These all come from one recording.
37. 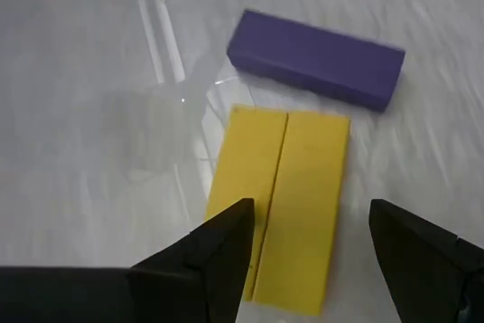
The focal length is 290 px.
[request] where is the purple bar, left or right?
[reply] right
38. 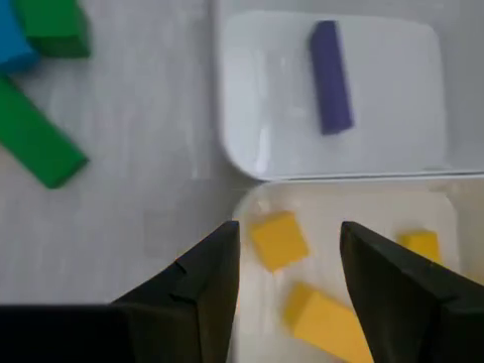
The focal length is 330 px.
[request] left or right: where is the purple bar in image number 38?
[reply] right
